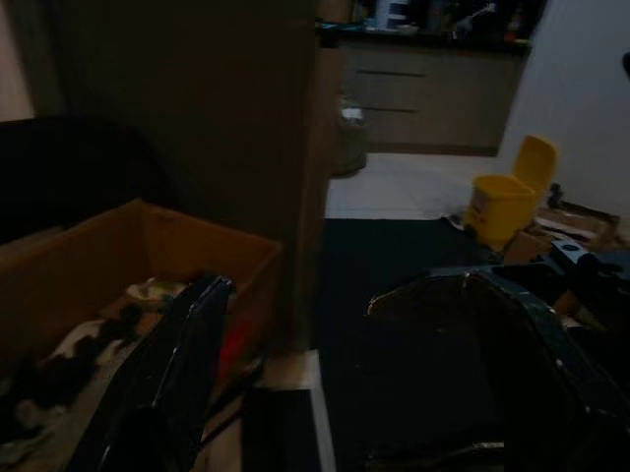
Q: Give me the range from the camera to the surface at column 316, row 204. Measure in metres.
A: 0.887m
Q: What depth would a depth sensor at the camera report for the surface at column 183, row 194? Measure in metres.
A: 0.836m
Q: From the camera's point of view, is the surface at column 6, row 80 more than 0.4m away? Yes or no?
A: Yes
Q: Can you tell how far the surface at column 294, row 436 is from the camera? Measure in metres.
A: 0.913m
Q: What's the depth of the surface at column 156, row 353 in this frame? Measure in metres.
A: 0.074m
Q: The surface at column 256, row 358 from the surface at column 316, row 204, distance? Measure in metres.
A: 0.367m
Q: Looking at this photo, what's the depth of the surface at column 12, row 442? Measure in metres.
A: 0.464m
